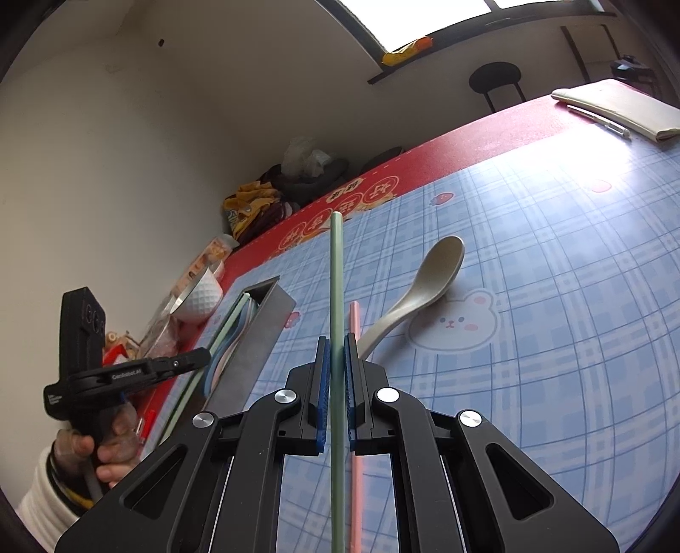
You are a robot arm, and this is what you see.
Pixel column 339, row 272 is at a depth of 13.8 cm.
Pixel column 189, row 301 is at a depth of 49.6 cm.
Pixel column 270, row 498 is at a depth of 4.3 cm.
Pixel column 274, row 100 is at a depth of 106.8 cm.
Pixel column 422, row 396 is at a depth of 13.9 cm.
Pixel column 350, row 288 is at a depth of 26.8 cm.
